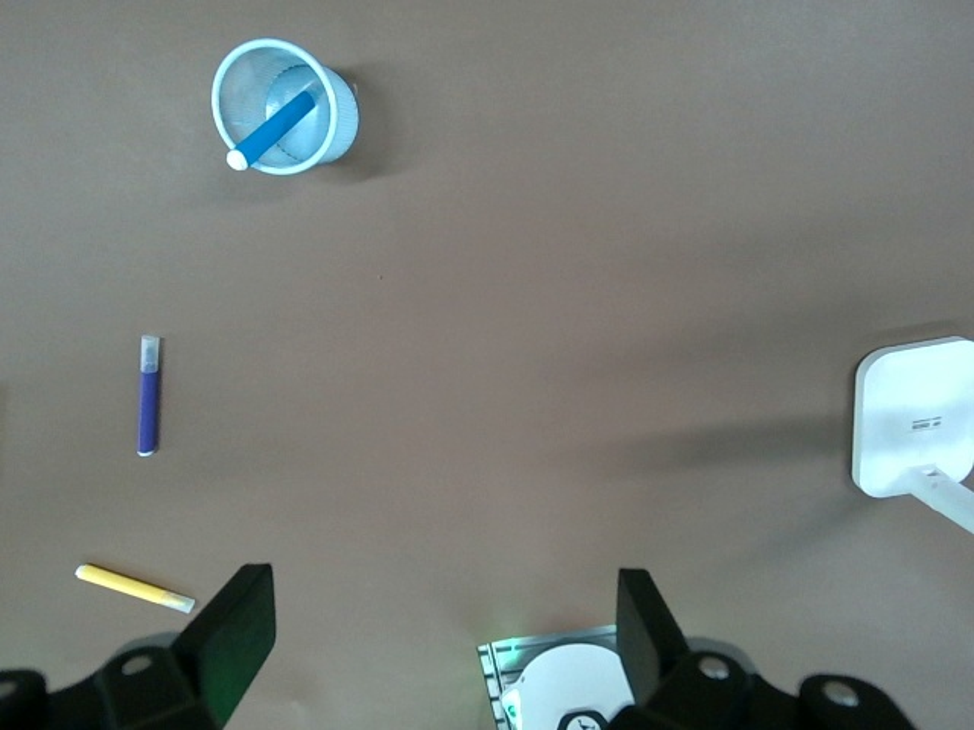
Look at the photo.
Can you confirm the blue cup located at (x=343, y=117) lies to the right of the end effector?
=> No
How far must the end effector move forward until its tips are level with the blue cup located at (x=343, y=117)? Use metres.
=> 0.329 m
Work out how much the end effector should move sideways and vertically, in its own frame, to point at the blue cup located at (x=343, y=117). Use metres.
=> Left by 0.103 m, up by 0.221 m
